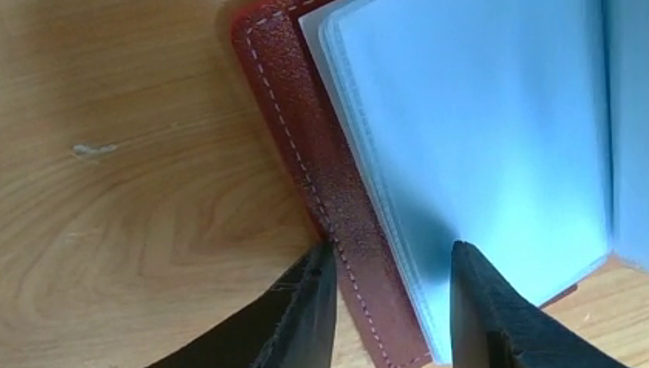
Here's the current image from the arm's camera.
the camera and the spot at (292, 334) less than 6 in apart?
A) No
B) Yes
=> B)
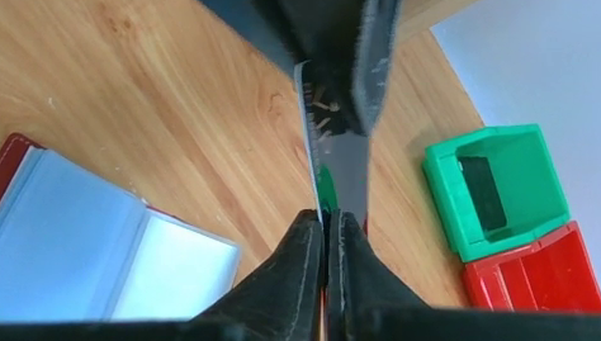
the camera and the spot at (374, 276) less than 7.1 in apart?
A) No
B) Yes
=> B)
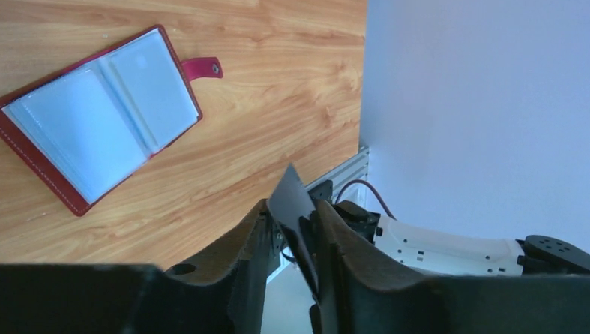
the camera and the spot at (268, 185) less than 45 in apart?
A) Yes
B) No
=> A)
